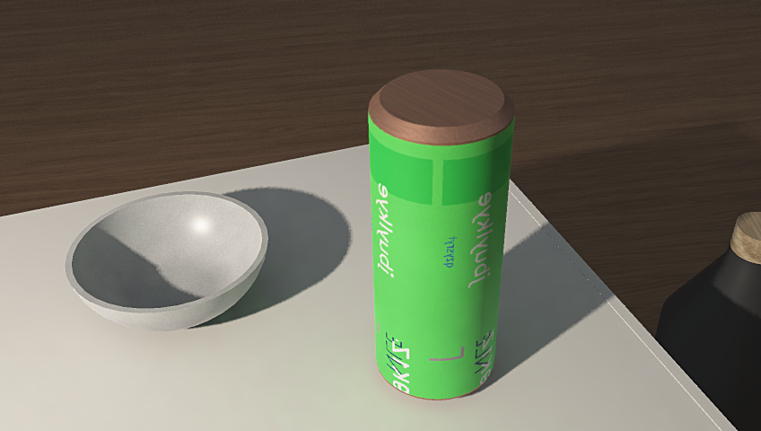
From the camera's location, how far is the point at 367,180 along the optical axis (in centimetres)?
50.3

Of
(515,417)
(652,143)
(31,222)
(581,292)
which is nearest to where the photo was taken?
(515,417)

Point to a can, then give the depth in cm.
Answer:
[438,228], 30.2 cm

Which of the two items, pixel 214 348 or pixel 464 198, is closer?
pixel 464 198

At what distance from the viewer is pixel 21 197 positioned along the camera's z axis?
42.64 inches

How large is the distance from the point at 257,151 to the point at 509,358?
0.836 m

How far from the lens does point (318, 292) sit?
0.419m

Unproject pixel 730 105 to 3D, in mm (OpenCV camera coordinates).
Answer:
(526, -165, 1250)

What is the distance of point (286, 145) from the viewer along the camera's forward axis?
117.7 centimetres

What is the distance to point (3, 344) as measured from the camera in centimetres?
39.3

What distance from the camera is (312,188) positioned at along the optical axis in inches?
19.56

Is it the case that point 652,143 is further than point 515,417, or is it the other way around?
point 652,143

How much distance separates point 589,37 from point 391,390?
1222mm

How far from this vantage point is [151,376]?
0.374m

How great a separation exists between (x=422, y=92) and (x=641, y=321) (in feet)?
2.103

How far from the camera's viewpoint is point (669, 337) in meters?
0.518

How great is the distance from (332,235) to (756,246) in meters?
0.240

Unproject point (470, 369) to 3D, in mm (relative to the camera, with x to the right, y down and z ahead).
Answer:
(38, 64, 348)
